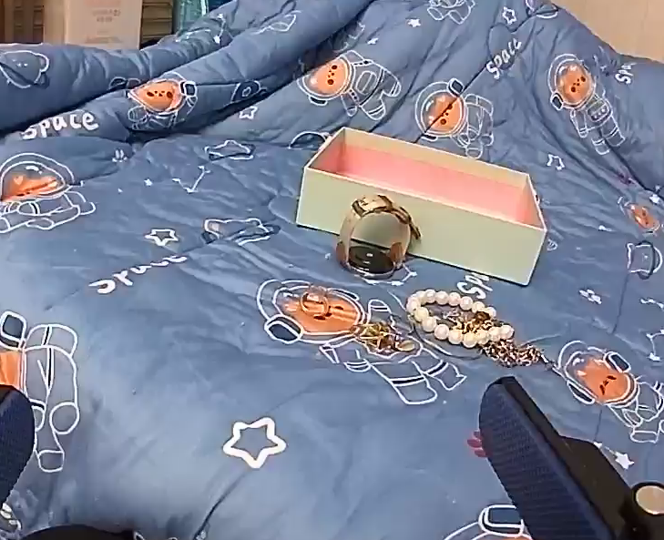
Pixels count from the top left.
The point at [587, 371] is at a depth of 34.9 centimetres.
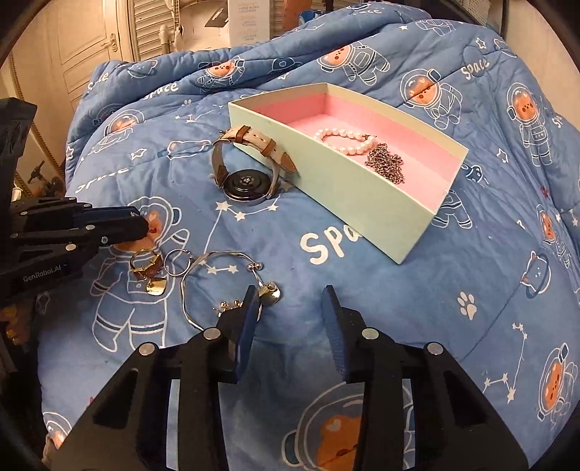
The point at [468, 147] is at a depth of 23.1 centimetres.
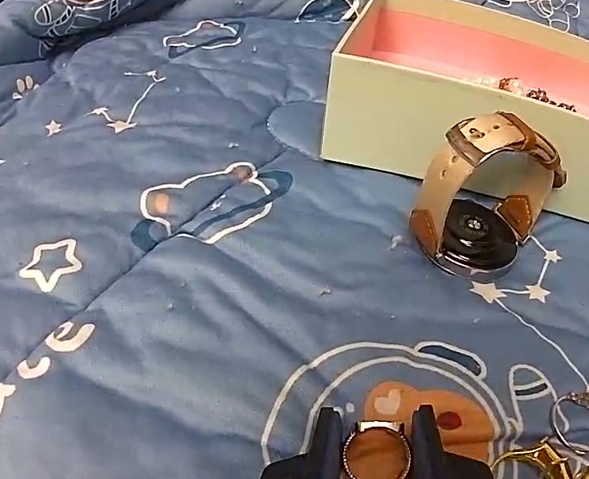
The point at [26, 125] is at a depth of 21.0 centimetres.
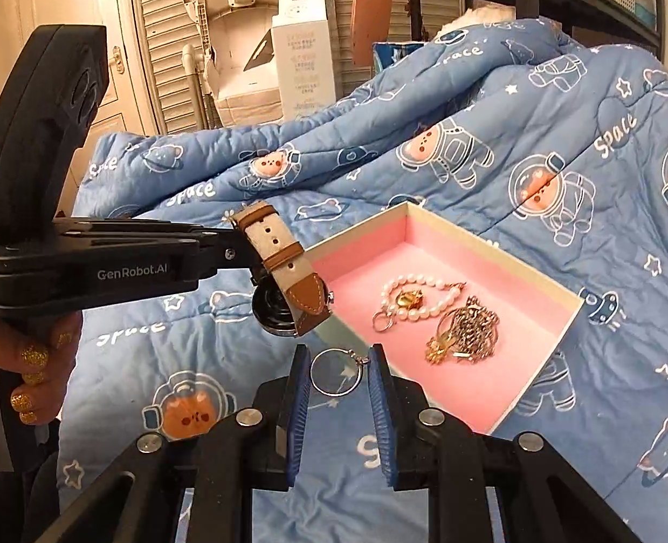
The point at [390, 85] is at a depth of 45.3 centimetres.
